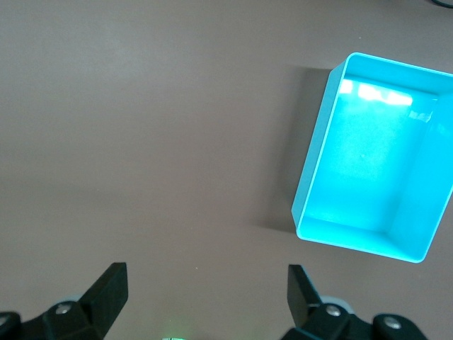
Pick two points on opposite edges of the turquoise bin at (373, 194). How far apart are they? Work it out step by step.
Actual span ≈ 31.7 cm
Edge pixels: (359, 250), (404, 63)
Apparent span = √((404 - 359)² + (250 - 63)²) = 192 px
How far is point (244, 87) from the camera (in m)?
0.53
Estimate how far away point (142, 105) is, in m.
0.54
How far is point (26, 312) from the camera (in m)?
0.65
